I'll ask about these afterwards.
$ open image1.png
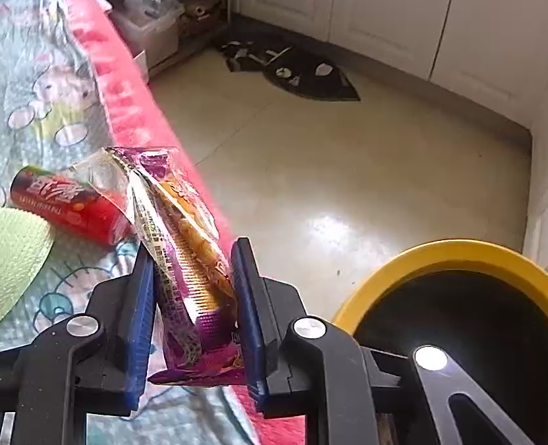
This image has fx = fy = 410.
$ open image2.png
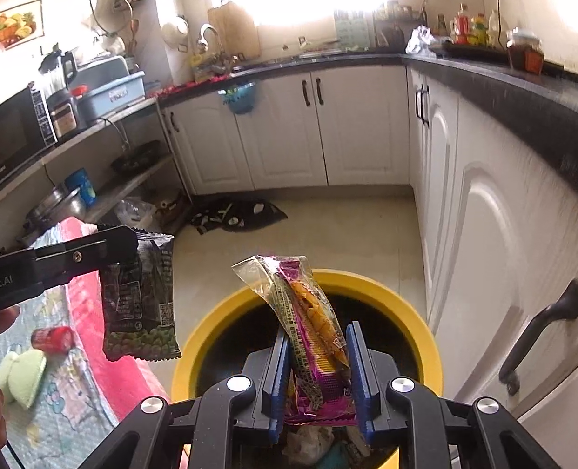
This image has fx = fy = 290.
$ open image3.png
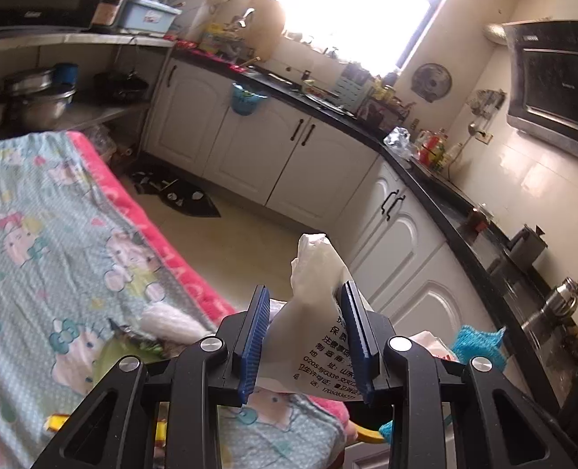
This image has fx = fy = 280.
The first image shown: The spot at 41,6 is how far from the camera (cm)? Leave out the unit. 46.0
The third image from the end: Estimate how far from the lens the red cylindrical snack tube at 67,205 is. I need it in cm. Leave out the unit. 23.2
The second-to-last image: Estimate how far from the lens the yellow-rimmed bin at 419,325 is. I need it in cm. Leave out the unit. 25.2
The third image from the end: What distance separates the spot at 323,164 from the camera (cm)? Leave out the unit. 114.3
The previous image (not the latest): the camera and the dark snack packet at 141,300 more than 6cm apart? Yes
